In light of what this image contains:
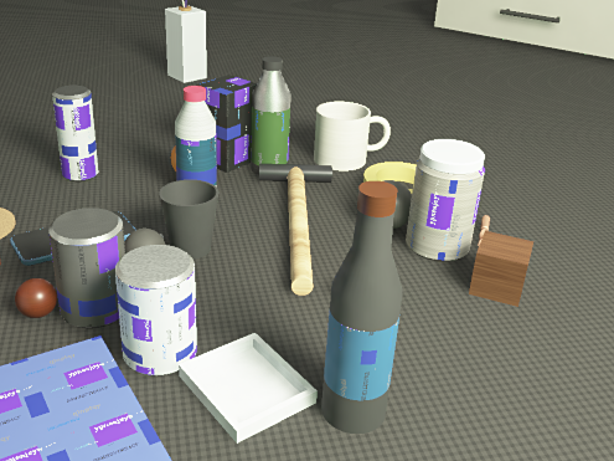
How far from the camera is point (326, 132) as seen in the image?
110.4cm

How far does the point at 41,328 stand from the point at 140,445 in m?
0.236

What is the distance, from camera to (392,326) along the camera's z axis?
59.6 centimetres

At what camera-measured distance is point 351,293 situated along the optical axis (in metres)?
0.578

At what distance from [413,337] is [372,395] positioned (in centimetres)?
15.9

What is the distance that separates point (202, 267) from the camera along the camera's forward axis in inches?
34.04

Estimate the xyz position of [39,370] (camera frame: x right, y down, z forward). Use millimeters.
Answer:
(-244, 128, 643)

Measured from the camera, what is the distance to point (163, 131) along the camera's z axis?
123.2cm

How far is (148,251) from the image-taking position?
68.4cm

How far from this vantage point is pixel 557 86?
5.129ft

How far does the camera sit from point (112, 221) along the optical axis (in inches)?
28.75

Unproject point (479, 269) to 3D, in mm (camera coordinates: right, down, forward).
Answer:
(199, 44, 826)

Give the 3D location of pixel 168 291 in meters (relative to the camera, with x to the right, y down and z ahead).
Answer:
(-0.127, 0.055, 0.645)

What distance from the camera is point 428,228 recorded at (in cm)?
88.3
